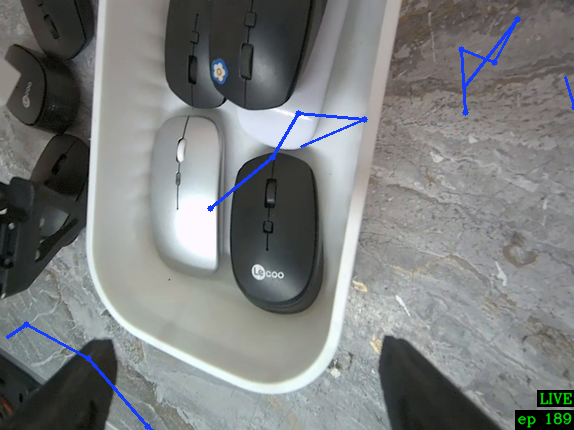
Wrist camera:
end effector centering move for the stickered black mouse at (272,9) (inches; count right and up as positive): (0, 3)
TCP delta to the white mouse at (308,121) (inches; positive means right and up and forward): (1, 1, 5)
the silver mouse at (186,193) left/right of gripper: left
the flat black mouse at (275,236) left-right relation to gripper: right
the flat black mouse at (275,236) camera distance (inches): 8
